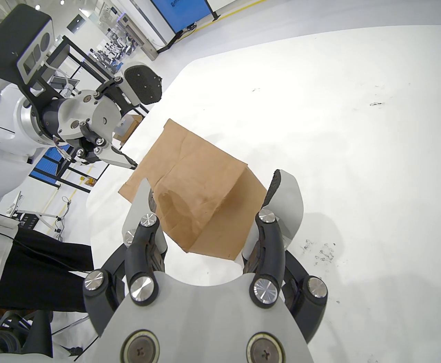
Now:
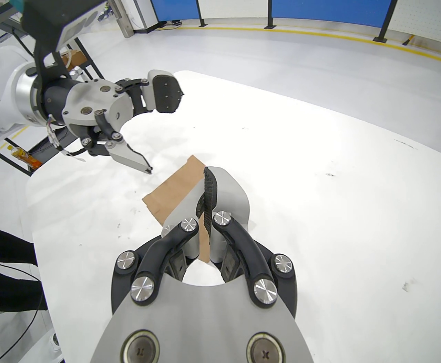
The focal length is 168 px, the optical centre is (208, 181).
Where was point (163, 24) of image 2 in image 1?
[180, 34]
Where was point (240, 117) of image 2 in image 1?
[248, 80]
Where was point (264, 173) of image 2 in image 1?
[281, 131]
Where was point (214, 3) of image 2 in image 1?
out of view
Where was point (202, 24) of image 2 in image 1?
[215, 17]
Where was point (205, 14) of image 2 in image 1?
[215, 7]
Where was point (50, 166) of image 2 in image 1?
[101, 182]
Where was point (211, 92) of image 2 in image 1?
[216, 69]
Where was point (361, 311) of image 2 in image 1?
out of view
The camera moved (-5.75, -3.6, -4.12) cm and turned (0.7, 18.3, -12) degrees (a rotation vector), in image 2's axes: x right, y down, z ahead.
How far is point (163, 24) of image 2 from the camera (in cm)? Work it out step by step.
Same point in image 1: (180, 34)
Lens distortion: too large to triangulate
Depth ≈ 335.6 cm
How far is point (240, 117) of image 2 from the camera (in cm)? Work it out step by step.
Same point in image 1: (248, 80)
Lens distortion: too large to triangulate
Depth ≈ 36.2 cm
